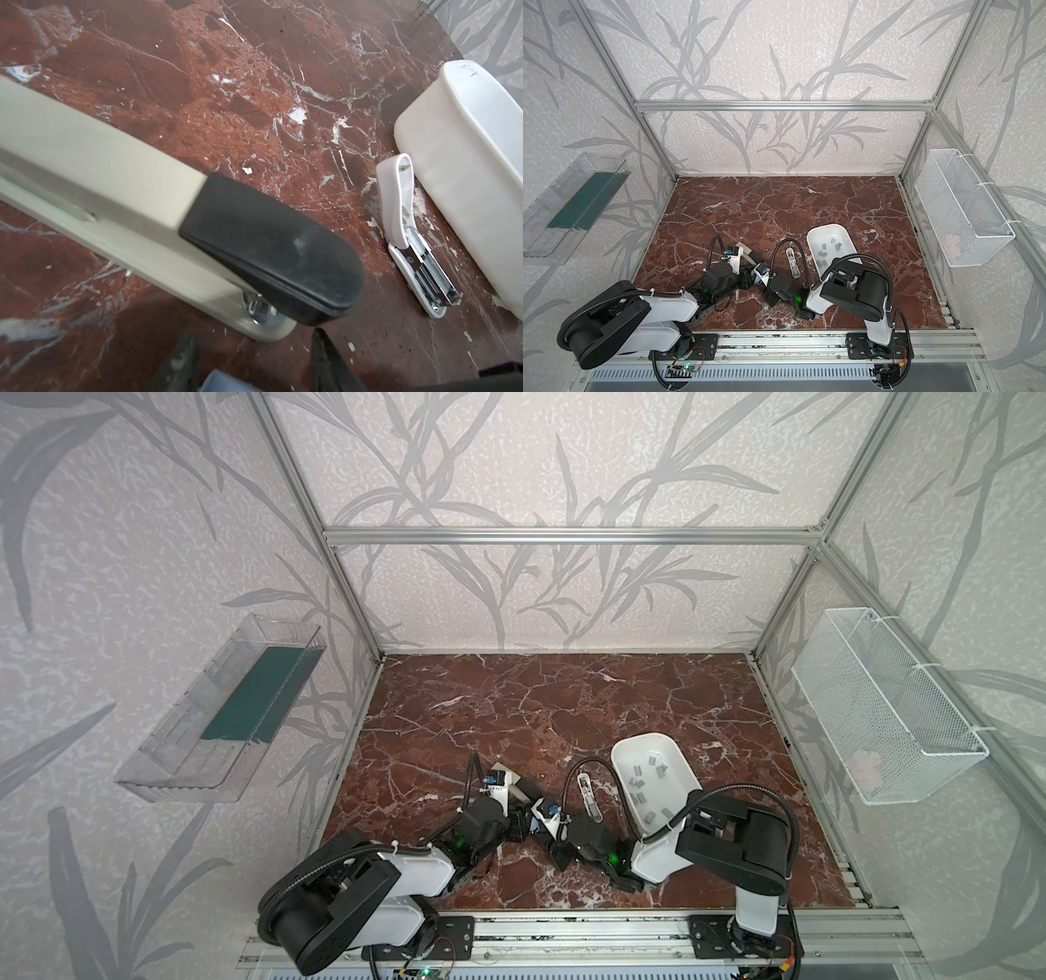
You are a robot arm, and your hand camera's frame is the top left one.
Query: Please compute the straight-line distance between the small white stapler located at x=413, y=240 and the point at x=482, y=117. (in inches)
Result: I get 9.0 inches.
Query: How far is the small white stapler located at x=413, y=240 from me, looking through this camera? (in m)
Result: 0.187 metres, roughly.
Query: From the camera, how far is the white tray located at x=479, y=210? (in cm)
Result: It's roughly 21.6 centimetres from the lens.
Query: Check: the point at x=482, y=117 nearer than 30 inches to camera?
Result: Yes
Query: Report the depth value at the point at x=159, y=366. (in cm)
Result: About 10.0 centimetres from the camera.
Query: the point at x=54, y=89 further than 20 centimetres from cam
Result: No
